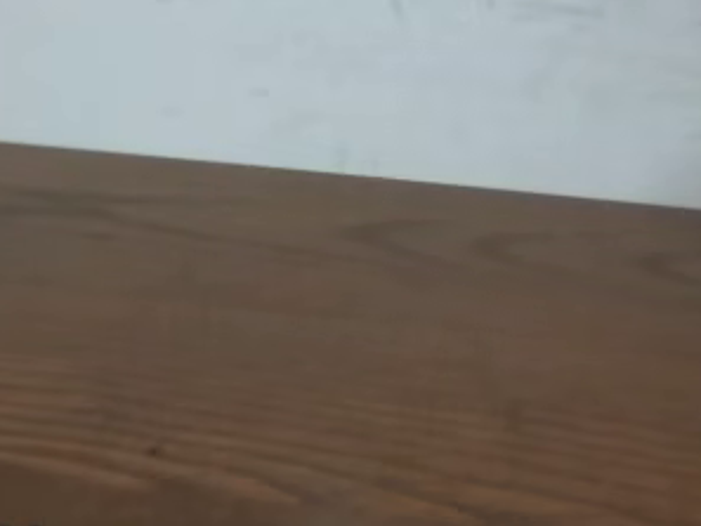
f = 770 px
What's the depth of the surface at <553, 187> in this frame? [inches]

Roughly 24.0 in from the viewpoint.

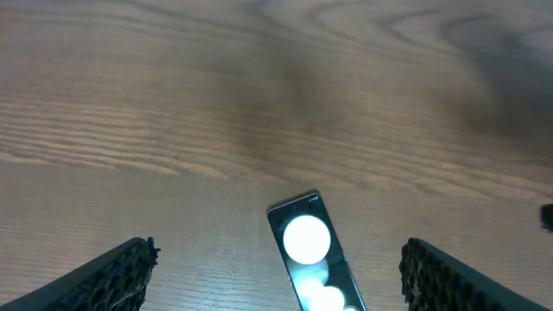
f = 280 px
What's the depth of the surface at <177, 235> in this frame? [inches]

Roughly 12.9 in from the viewpoint.

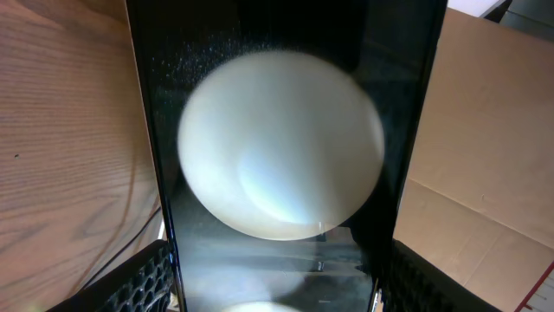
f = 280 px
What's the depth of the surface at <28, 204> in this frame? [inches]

Roughly 9.3 in from the viewpoint.

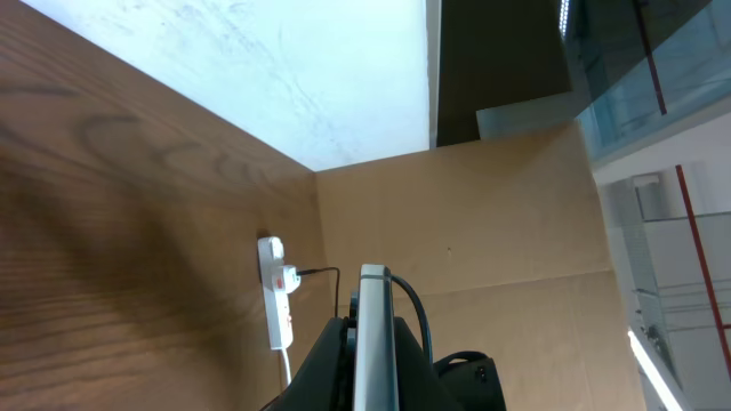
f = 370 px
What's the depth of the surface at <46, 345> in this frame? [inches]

Roughly 11.5 in from the viewpoint.

